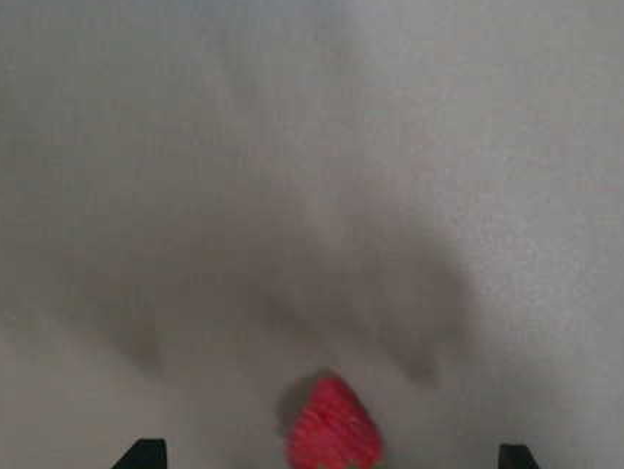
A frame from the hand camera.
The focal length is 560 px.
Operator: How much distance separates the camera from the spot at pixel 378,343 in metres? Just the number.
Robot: 0.189
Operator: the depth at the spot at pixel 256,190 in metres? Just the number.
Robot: 0.185
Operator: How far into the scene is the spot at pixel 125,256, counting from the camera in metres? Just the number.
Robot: 0.193
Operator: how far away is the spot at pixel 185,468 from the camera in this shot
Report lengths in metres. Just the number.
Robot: 0.204
